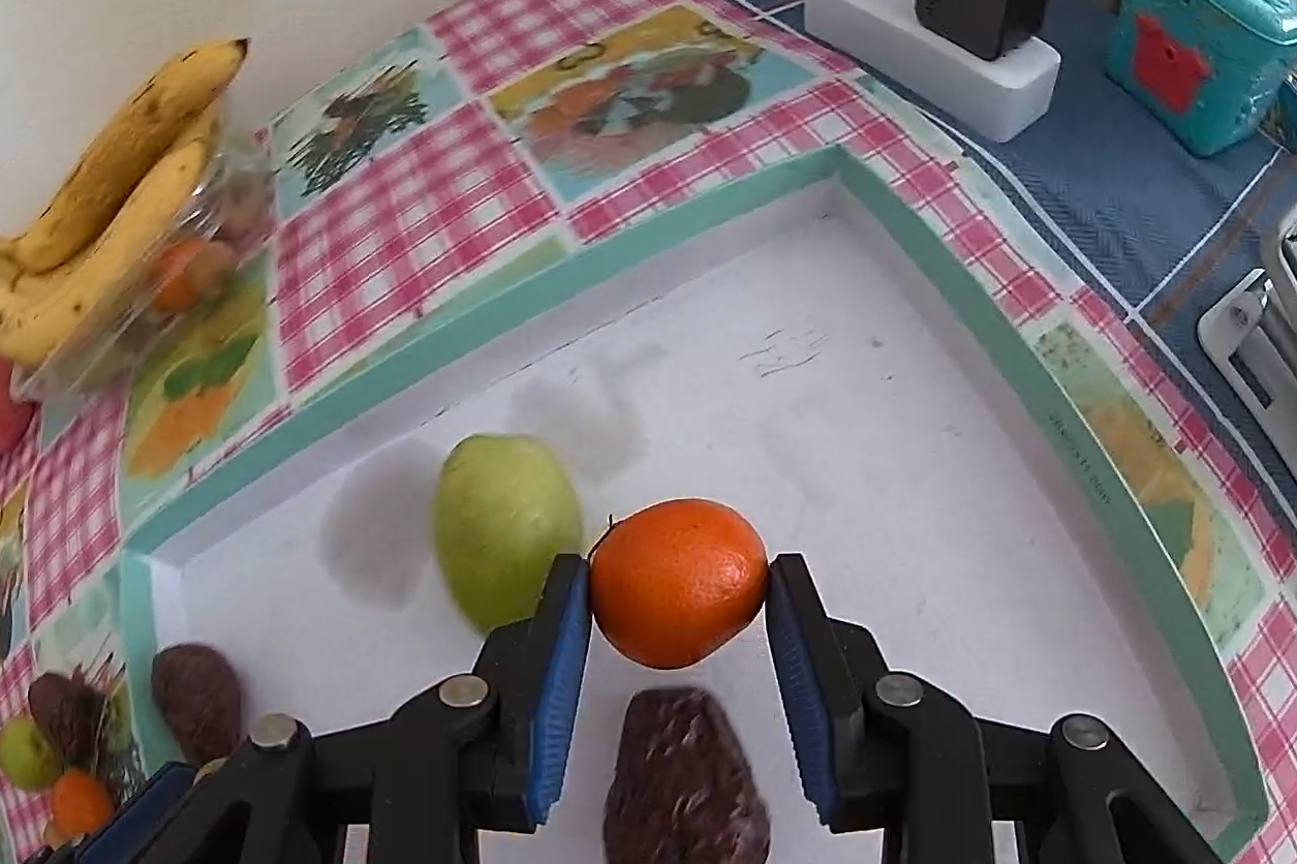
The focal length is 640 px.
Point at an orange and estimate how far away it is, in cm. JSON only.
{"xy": [681, 584], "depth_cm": 10.7}
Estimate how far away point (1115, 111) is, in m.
0.21
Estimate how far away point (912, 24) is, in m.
0.21
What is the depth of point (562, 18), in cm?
29.7
